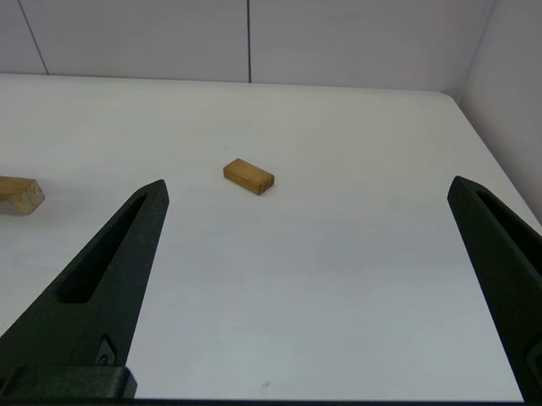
Input: The point at column 178, row 198 — depth? Roughly is fine. Don't use digits.
Output: Seventeen inches
Input: The point at column 446, row 275 — depth? Roughly is fine. Don't use digits.
Output: Fourteen inches
Input: The point at column 284, row 91 — depth? Roughly is fine. Don't use digits.
Output: Twenty-six inches
Input: The point at column 50, row 144 — depth? Roughly is fine. Don't use digits.
Output: Nineteen inches
Input: The point at column 415, row 382 — depth? Roughly is fine. Don't use digits.
Output: Eleven inches
Input: The point at column 9, row 38 — depth? Roughly is fine. Don't use digits.
Output: Twenty-four inches
Input: Compute the depth of the point at column 159, row 382 in camera coordinates. Roughly is fine. Don't use digits.
Output: Ten inches
